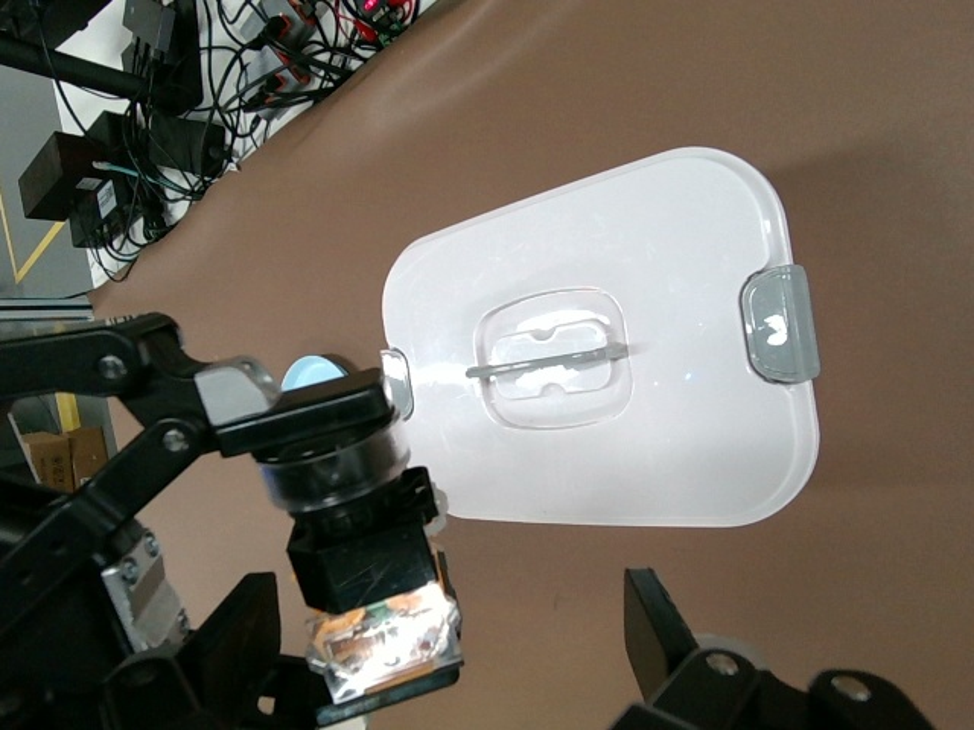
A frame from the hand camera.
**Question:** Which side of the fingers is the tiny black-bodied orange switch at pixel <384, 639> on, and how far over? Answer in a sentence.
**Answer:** The horizontal offset in the image from the tool tip to the tiny black-bodied orange switch at pixel <384, 639> is 2.4 centimeters left.

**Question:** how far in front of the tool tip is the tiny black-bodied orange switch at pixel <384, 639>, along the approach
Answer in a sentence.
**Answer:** The axial distance from the jaws to the tiny black-bodied orange switch at pixel <384, 639> is 2.6 centimeters.

